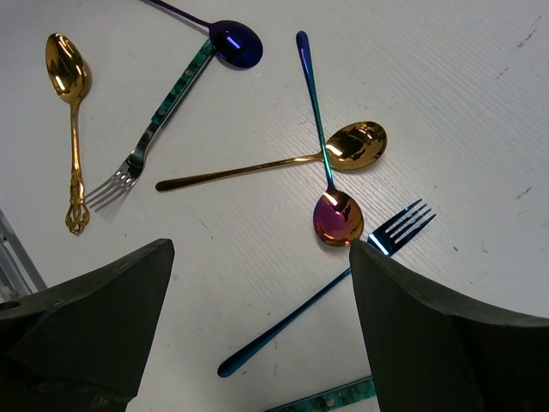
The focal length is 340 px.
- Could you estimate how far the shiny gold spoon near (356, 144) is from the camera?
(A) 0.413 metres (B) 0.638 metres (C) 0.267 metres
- (C)
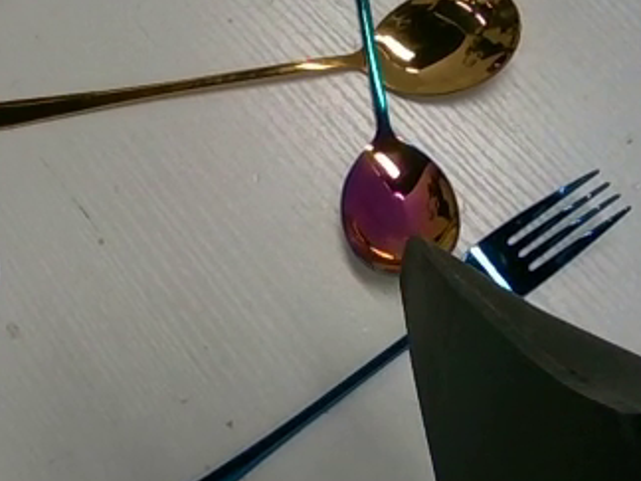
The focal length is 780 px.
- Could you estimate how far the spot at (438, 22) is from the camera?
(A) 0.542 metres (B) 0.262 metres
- (B)
